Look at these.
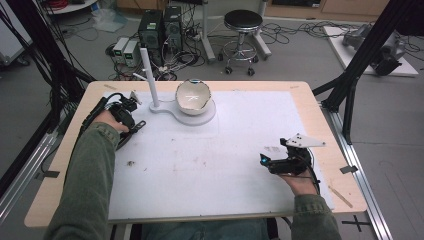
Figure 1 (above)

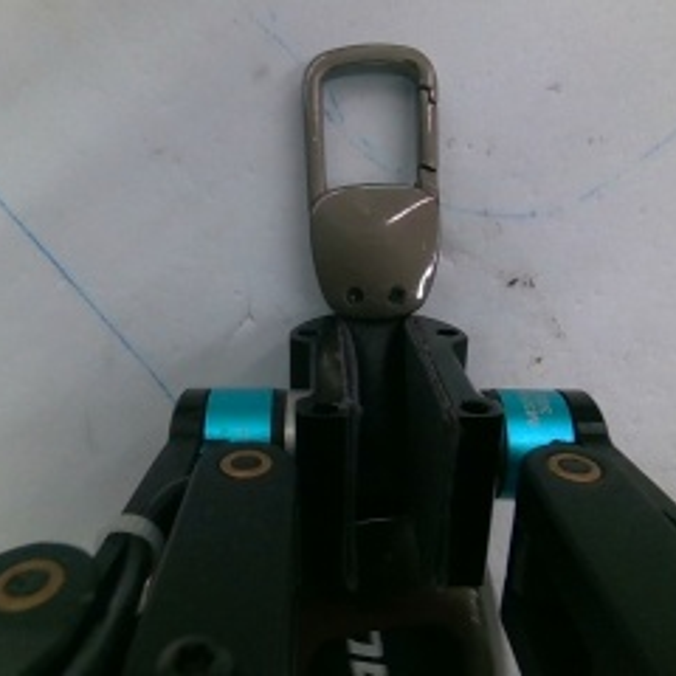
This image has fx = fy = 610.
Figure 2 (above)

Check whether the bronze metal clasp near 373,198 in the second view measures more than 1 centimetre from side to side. yep
